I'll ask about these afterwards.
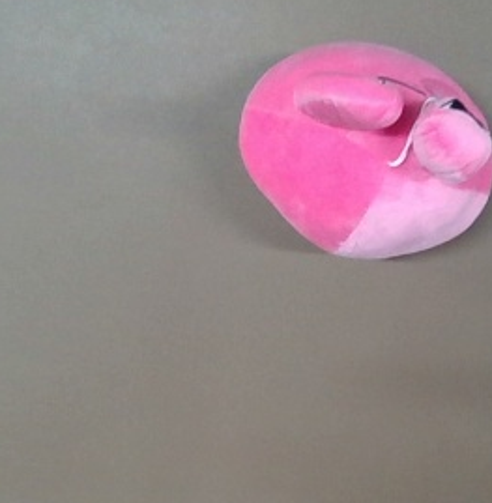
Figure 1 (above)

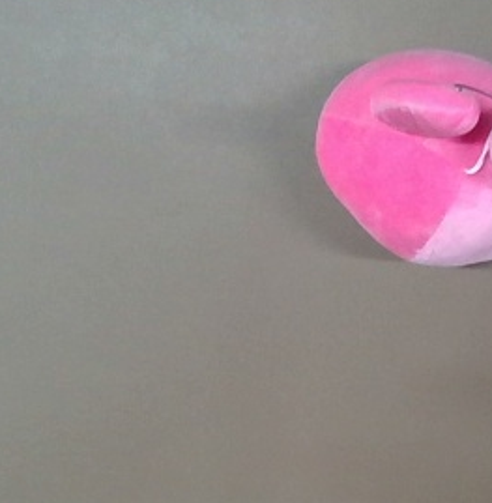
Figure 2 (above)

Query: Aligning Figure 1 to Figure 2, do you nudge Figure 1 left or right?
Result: right
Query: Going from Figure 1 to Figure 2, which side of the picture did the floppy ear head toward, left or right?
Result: right
